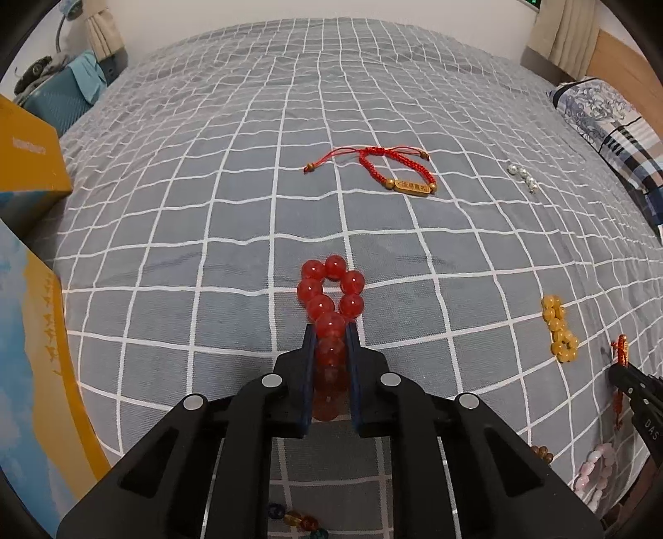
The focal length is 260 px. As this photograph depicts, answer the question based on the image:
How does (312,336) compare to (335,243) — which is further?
(335,243)

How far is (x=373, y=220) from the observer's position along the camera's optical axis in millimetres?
168

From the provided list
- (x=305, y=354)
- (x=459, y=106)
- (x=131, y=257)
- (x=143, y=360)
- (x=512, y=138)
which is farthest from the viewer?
(x=459, y=106)

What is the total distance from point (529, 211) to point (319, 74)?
0.423 meters

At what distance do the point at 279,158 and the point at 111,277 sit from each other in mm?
171

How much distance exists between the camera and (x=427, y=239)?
0.531 ft

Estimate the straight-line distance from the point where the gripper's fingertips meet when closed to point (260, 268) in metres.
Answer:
0.059

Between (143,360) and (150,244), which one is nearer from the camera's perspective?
(143,360)

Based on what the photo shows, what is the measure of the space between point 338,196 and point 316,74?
379mm

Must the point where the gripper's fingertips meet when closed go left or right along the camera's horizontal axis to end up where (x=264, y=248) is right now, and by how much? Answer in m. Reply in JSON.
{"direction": "left", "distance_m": 0.041}

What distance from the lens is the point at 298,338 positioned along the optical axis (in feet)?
0.435

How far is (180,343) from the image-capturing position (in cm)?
12.4

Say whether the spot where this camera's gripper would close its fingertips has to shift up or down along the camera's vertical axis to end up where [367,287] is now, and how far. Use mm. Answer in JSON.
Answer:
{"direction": "up", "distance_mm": 26}

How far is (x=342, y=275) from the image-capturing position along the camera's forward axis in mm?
144

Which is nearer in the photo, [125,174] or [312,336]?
[312,336]

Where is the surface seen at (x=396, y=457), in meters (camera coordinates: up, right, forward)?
(-0.045, 0.016, 0.049)

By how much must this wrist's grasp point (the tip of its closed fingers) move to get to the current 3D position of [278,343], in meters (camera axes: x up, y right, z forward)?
(-0.004, -0.027, 0.000)

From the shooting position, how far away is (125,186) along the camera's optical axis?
7.65 inches

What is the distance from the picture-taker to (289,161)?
0.663 ft

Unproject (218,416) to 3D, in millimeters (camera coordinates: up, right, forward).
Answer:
(-42, -32, 60)

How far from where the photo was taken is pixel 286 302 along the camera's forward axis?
14.1 cm

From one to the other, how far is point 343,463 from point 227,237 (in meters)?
0.153

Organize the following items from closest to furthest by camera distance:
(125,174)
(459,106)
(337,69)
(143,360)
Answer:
1. (143,360)
2. (125,174)
3. (459,106)
4. (337,69)

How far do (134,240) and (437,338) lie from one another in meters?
0.224

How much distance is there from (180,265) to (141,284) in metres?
0.033

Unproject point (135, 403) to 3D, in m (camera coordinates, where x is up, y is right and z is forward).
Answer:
(-0.076, -0.112, 0.100)

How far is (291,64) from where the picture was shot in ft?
1.356
